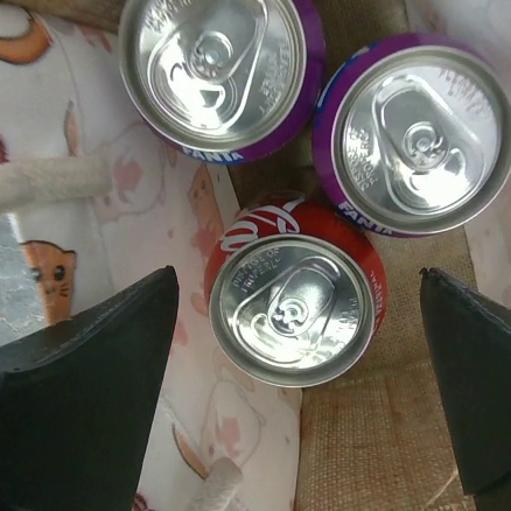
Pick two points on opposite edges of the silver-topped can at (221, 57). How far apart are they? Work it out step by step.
Actual size ~ 6.0 cm
Opposite edges: (120, 57), (324, 57)
Size in the image = 324 - 120 = 204 px
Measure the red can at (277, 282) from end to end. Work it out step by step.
Actual size ~ 6.1 cm
Opposite edges: (219, 239), (366, 347)
Size in the image = sqrt((366 - 219)**2 + (347 - 239)**2) = 182 px
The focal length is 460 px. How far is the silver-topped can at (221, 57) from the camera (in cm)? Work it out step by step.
Depth = focal length * actual size / size in the image = 460 * 6.0 / 204 = 13.5 cm
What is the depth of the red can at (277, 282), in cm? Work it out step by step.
Depth = focal length * actual size / size in the image = 460 * 6.1 / 182 = 15.4 cm
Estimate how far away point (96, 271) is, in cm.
13.1
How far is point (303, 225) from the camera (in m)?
0.146
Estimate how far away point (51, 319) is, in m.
0.110
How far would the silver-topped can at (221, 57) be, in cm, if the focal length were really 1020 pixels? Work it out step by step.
Depth = focal length * actual size / size in the image = 1020 * 6.0 / 204 = 30.0 cm
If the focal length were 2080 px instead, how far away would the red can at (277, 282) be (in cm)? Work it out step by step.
Depth = focal length * actual size / size in the image = 2080 * 6.1 / 182 = 69.7 cm
